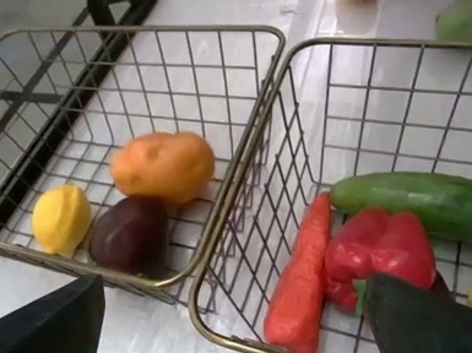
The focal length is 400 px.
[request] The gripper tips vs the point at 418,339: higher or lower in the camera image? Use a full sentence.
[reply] In the camera image, the gripper tips appear higher than the point at 418,339.
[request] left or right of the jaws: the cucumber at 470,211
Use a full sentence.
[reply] From the hand's current position, the cucumber at 470,211 is to the right.
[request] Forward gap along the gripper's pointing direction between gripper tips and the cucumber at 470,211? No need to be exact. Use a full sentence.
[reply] The fingertips would come level with the cucumber at 470,211 after a forward move of 17 centimeters.
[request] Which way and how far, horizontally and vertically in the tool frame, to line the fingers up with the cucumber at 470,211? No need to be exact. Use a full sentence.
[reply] To center the cucumber at 470,211 on the tool axis, the gripper moves 18 centimeters right and 3 centimeters down.
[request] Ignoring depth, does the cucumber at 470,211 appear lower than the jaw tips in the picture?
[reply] No.
